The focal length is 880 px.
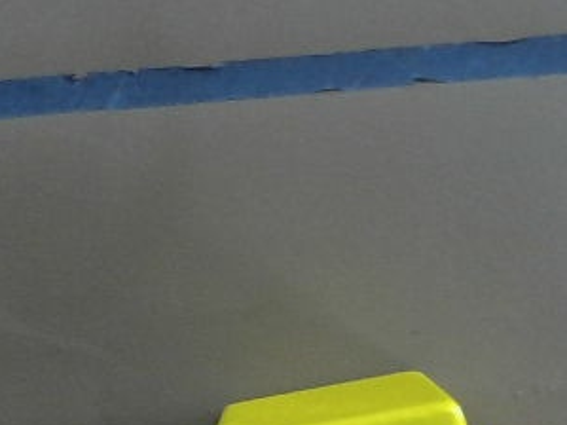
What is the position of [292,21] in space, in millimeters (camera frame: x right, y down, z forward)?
(2, -47, 220)

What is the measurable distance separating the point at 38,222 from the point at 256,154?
0.06m

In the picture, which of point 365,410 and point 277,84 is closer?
point 365,410

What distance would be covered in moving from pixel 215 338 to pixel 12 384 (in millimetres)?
51

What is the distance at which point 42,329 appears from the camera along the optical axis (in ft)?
0.70

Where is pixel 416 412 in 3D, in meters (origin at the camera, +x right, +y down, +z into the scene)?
(0.025, 0.037, 0.166)

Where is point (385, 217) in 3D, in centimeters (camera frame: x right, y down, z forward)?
(2.5, 0.1, 21.7)

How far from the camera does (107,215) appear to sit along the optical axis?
21.6 centimetres

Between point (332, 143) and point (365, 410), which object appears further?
point (332, 143)

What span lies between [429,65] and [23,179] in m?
0.10

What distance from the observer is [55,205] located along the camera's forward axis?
0.708 feet

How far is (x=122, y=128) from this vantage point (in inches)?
8.55

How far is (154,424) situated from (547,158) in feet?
0.38

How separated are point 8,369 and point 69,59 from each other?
78mm

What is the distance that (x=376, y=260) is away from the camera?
0.22 m

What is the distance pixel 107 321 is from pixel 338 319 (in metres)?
0.06

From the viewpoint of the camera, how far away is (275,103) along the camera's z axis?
0.716 feet

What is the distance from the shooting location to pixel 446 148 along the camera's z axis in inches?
8.58

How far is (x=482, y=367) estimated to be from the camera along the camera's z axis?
0.704 ft

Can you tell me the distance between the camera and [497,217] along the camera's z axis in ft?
0.71
